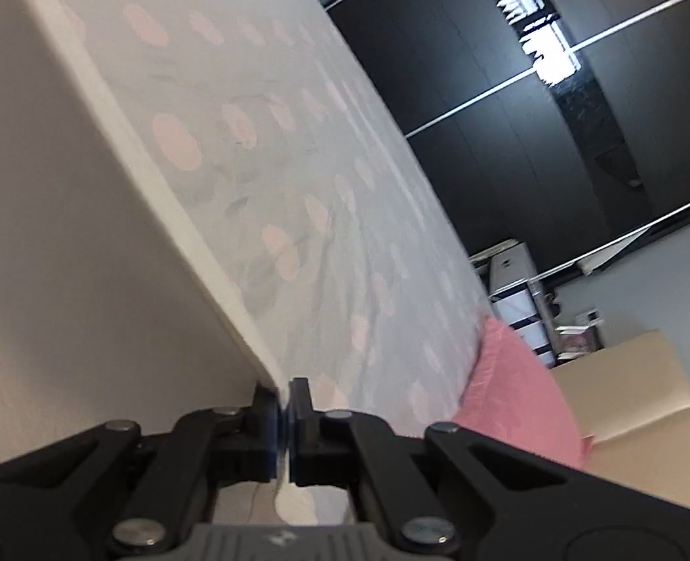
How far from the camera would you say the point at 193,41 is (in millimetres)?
597

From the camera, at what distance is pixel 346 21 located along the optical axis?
7.209 feet

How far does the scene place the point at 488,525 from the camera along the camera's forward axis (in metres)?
0.062

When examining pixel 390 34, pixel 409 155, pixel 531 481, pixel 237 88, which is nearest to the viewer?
pixel 531 481

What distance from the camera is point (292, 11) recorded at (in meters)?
1.046

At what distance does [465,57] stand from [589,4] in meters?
0.691

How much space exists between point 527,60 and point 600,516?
240.1cm

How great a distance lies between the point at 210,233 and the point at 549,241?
2184 mm

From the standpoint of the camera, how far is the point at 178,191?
462 millimetres

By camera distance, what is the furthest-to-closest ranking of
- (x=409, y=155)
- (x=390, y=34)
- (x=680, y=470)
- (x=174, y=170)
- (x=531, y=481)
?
(x=390, y=34) → (x=409, y=155) → (x=680, y=470) → (x=174, y=170) → (x=531, y=481)

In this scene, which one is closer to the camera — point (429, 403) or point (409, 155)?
point (429, 403)

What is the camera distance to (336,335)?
0.624 meters

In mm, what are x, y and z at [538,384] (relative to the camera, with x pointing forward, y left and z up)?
(1031, -437, -231)

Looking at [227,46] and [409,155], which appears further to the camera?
[409,155]

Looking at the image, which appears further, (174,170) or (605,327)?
(605,327)

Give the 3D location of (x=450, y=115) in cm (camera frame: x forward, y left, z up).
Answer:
(223.9, -51.7, 78.4)

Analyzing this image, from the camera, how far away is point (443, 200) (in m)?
2.385

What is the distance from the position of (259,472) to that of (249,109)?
645 mm

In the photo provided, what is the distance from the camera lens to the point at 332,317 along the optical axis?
634 millimetres

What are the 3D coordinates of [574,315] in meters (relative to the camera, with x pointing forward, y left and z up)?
(2.045, -1.035, -0.156)

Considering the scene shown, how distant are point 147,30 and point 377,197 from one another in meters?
0.583

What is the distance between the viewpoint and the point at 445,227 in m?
1.414

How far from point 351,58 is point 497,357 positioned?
0.912 m
